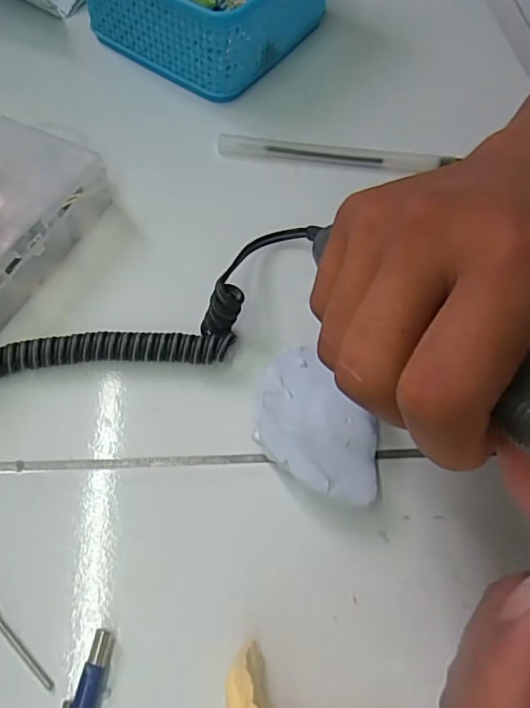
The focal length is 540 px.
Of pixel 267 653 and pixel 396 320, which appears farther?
pixel 267 653

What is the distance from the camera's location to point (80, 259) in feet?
0.910

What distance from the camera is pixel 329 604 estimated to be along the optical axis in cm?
22.9

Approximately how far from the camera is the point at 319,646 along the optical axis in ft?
0.732

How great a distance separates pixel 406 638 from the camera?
8.92 inches

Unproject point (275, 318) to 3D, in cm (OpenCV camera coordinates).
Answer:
(0.5, -1.9, 26.8)

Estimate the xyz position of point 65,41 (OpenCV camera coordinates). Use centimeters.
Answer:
(-14.0, -22.0, 34.1)

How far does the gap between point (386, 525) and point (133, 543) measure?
102 mm

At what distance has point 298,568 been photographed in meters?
0.233

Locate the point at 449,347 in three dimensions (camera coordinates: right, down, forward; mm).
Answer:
(45, -3, 141)

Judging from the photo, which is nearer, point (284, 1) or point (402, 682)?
point (402, 682)

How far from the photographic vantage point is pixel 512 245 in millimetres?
143

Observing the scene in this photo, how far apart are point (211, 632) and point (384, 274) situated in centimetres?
14.8

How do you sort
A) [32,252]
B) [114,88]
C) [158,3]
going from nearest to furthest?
[32,252]
[158,3]
[114,88]

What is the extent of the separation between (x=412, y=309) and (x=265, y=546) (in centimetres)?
12.5

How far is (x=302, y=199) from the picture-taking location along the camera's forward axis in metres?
0.311

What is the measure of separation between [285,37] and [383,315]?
263mm

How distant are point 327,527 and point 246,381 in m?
0.067

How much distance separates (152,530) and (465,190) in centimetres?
17.4

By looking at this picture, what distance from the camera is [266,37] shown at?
311 mm

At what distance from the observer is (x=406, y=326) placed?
6.11 inches

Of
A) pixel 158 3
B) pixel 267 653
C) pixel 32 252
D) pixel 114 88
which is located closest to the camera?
pixel 267 653
